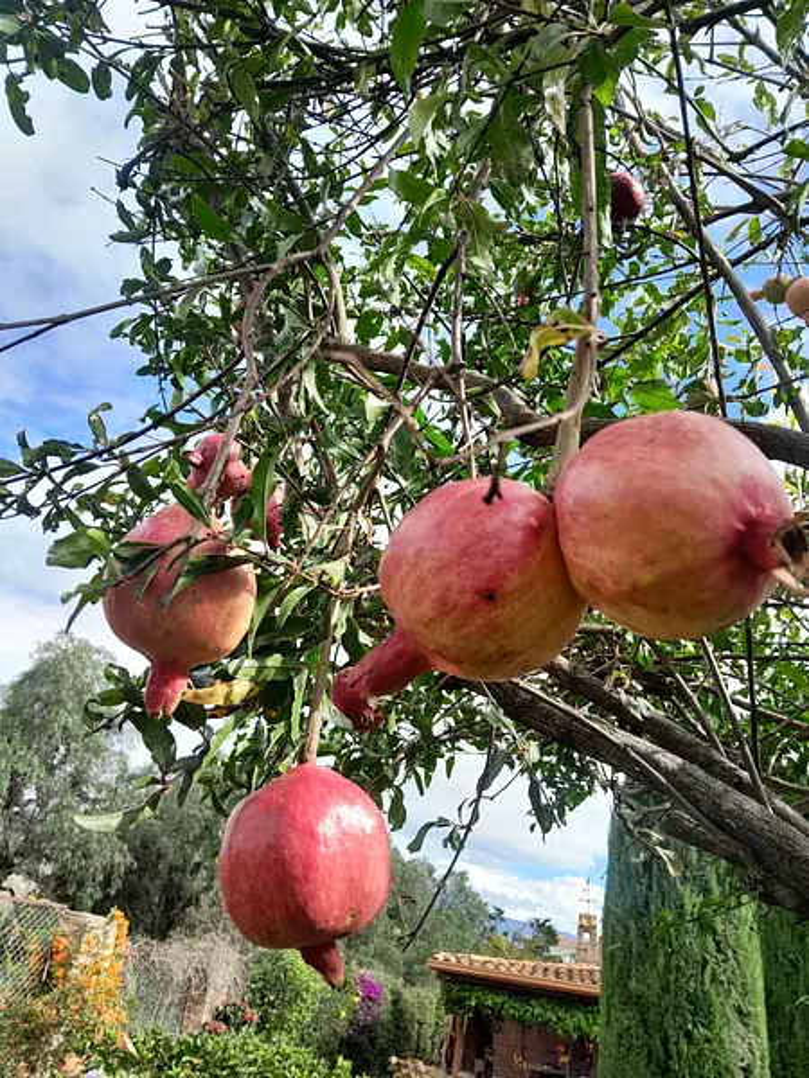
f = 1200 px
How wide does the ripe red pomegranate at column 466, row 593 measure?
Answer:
approx. 8.1 centimeters
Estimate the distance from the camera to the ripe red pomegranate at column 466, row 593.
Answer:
approx. 48.6 centimeters
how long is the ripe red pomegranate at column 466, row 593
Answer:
approx. 11.9 centimeters
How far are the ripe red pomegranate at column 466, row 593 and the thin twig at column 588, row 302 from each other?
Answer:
approx. 13.0 centimeters
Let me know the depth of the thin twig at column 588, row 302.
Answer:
approx. 49.2 centimeters
